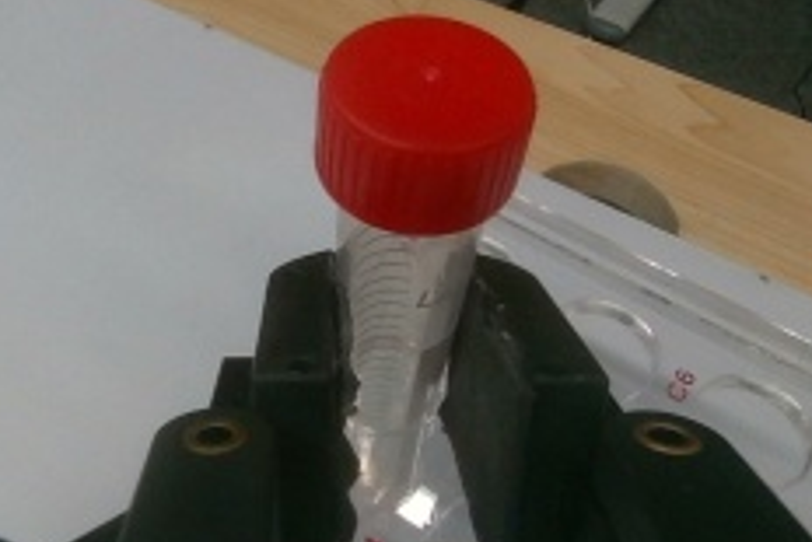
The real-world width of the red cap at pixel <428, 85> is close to 16 millimetres.
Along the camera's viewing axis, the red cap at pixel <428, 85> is 59 millimetres out.
